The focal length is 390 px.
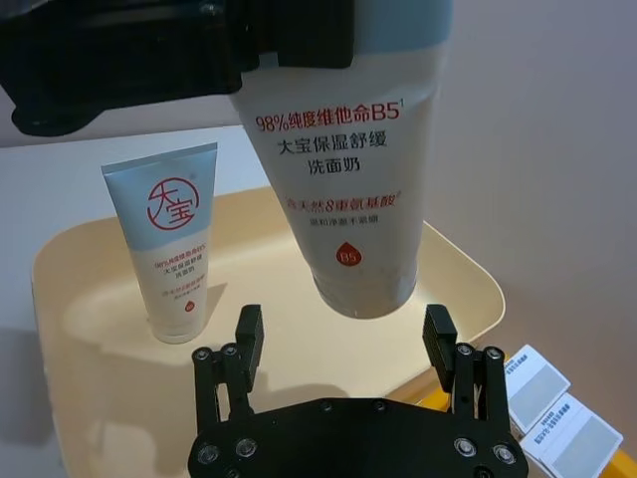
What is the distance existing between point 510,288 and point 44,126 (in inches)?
14.08

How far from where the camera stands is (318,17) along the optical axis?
0.326 ft

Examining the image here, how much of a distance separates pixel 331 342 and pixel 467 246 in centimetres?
16.1

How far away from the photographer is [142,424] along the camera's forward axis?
28.8cm

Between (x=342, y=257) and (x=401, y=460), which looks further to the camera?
(x=342, y=257)

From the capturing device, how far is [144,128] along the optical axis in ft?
2.22

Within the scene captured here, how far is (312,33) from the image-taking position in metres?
0.10

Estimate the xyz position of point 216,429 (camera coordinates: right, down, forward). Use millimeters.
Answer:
(-26, 49, 99)

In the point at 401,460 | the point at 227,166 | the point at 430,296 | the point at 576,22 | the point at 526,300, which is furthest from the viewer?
the point at 227,166

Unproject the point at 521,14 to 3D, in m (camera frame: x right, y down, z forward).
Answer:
(0.151, -0.169, 0.292)

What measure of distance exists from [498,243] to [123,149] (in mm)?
552

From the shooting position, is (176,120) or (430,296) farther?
(176,120)

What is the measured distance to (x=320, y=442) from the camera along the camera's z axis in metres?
0.10

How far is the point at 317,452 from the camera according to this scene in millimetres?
92

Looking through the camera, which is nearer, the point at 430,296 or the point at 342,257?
the point at 342,257

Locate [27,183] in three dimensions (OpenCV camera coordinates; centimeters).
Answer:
(-38.5, -7.3, 50.9)

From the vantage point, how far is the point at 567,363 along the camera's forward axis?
32.3cm

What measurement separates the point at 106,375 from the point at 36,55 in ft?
0.96

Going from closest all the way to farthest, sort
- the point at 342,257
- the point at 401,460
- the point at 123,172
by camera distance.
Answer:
the point at 401,460 < the point at 342,257 < the point at 123,172

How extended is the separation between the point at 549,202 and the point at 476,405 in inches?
9.47

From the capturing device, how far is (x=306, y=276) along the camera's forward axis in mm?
437

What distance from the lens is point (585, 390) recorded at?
0.32 m

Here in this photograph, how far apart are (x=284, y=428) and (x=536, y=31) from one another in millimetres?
322
